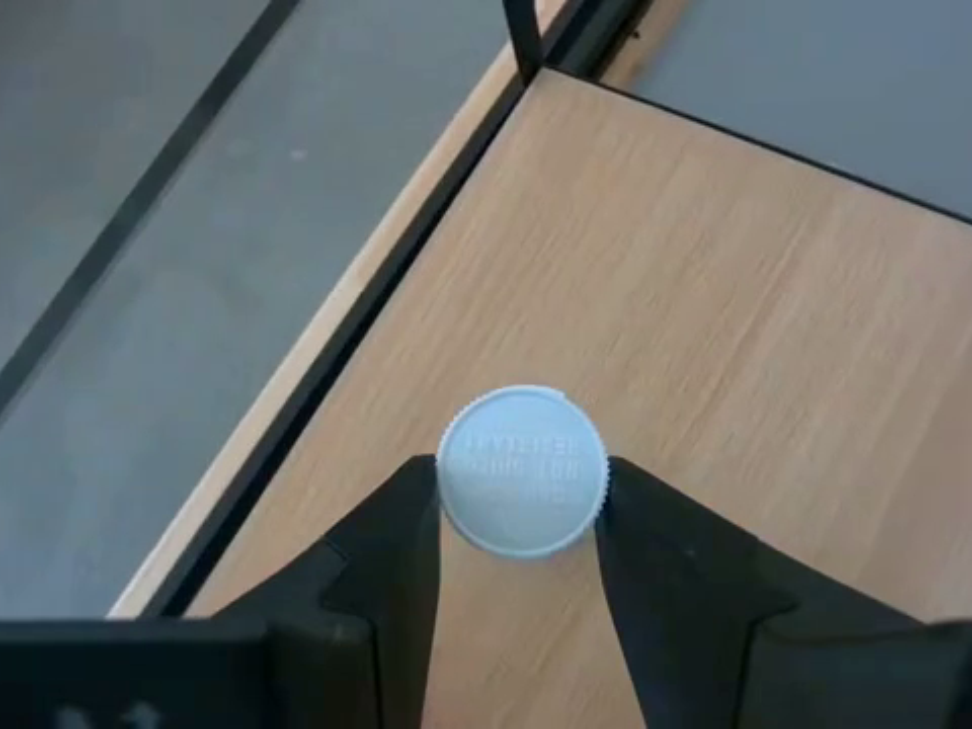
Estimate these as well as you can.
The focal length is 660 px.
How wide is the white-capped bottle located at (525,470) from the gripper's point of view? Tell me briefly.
Around 26 mm across.
